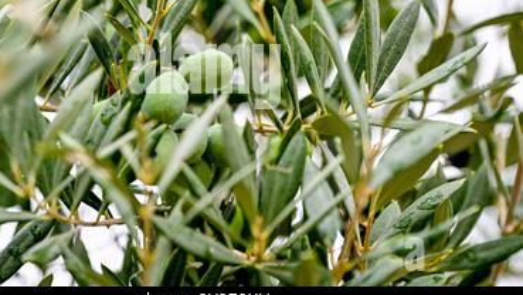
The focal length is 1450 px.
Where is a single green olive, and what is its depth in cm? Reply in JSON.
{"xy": [207, 71], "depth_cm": 61.5}
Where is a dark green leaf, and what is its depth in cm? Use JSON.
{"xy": [396, 43], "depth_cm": 62.5}
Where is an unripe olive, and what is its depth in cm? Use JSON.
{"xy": [166, 98], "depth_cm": 56.8}
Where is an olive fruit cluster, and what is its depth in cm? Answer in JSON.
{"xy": [177, 99], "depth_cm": 57.1}
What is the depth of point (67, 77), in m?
0.677
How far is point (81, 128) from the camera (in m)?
0.542
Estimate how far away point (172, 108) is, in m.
0.569
